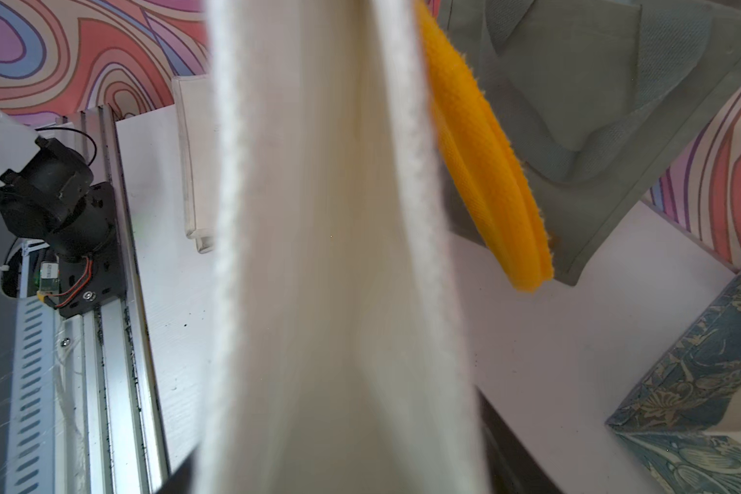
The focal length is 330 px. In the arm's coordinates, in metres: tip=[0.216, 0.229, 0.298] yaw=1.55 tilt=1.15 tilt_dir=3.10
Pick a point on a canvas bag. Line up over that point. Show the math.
Canvas bag: at (611, 46)
Spot straight below the gripper: (346, 463)
Error right in the picture ≈ 0.209 m
Error up in the picture ≈ 0.249 m
Picture right, in the arm's axes = (cos(yaw), sin(yaw)) = (cos(1.55), sin(1.55)) = (0.021, 1.000)
Picture up, in the arm's axes = (-sin(yaw), cos(yaw)) = (-1.000, 0.021)
Move = error right · picture right + error up · picture up = 0.209 · (0.021, 1.000) + 0.249 · (-1.000, 0.021) = (-0.245, 0.214) m
New position = tip + move = (0.216, 0.229) + (-0.245, 0.214) = (-0.029, 0.443) m
Distance to move = √((-0.245)² + 0.214²) = 0.325 m
Lined up to begin with (within 0.02 m)? 0.325 ≥ 0.02, so no
